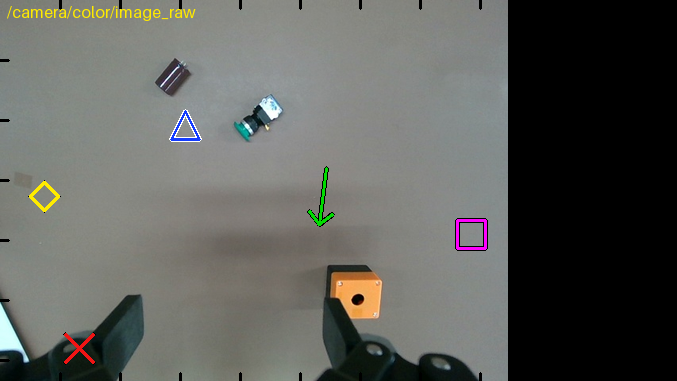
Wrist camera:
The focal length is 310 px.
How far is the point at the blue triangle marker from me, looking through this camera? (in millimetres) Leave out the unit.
520
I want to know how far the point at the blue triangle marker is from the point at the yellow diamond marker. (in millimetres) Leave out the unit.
283
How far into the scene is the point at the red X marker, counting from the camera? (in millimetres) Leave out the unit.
105
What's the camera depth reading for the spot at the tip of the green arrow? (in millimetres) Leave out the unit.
556
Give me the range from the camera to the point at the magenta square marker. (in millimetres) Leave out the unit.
564
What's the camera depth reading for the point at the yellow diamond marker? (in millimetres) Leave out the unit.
538
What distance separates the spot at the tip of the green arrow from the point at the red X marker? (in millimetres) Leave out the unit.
484
